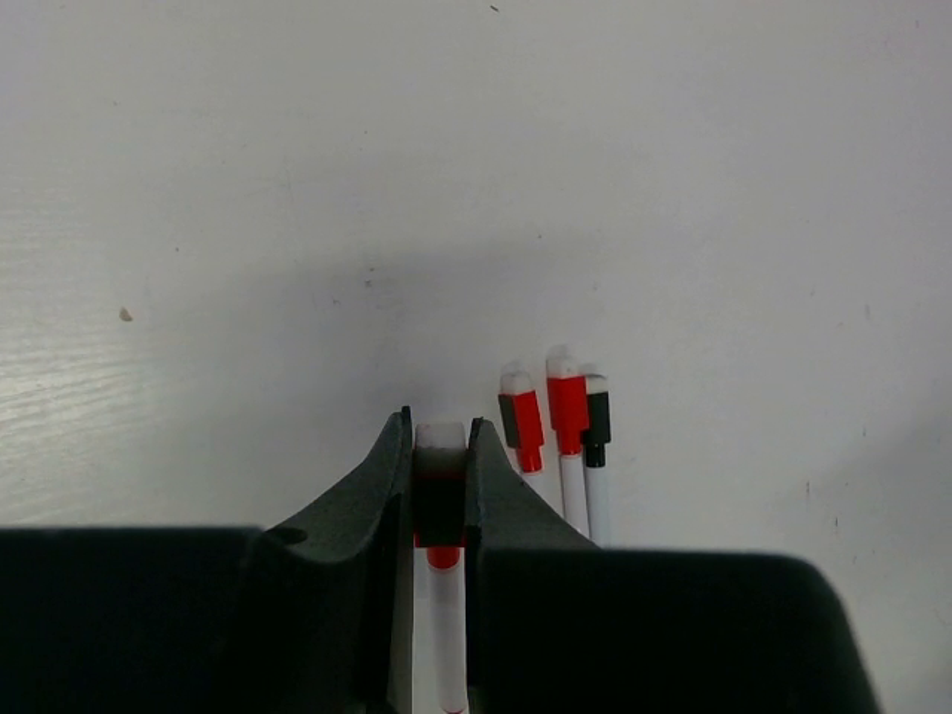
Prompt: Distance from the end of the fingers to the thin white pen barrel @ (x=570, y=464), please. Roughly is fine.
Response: About 117 millimeters

